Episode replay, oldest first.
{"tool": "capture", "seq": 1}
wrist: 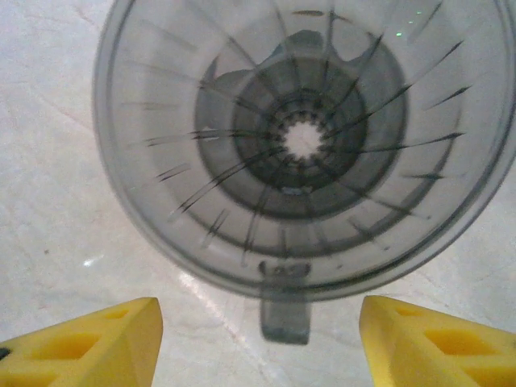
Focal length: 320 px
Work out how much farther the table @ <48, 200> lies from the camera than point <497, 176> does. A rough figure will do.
5 inches.
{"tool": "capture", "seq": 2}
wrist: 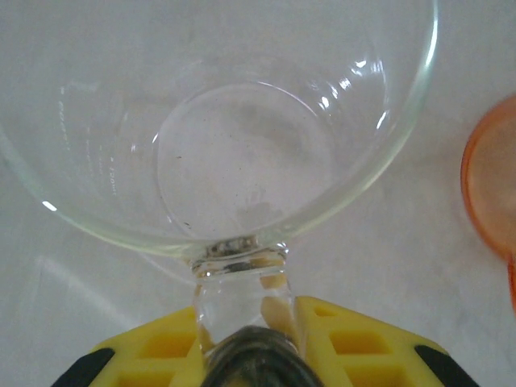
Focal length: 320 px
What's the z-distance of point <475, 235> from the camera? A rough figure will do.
7 inches.
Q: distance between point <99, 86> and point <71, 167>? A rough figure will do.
2 inches.
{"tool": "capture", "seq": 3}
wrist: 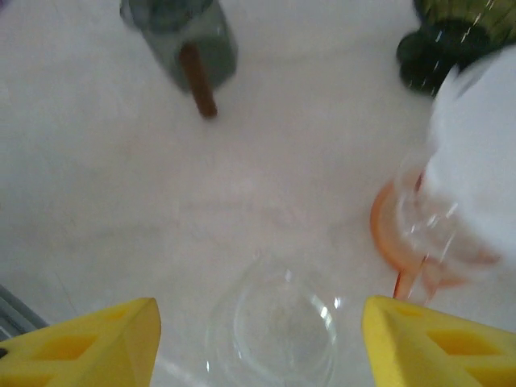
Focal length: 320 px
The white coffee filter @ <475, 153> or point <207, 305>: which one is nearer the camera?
The white coffee filter @ <475, 153>.
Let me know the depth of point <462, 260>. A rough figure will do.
8 inches.
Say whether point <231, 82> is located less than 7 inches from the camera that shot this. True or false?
False.
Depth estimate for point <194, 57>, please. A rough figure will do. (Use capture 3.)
11 inches.
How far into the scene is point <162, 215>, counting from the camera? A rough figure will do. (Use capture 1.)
4 inches.
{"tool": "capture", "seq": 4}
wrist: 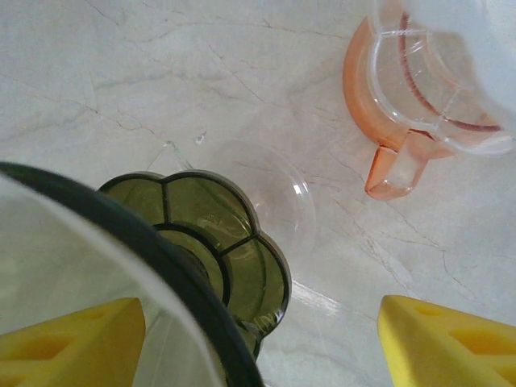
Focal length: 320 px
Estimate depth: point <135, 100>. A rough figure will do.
10 inches.
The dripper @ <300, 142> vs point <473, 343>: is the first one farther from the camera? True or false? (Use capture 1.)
True.
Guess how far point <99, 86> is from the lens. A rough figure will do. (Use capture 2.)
7 inches.
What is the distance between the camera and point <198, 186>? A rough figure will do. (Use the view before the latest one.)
13 inches.
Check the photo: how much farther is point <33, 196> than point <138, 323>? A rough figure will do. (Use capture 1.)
4 inches.
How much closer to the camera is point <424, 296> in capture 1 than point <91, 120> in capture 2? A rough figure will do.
1 inch.
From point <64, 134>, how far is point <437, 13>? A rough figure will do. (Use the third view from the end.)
9 inches.
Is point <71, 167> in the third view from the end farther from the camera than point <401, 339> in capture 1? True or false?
True.
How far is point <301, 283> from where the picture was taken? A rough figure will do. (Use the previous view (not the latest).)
11 inches.
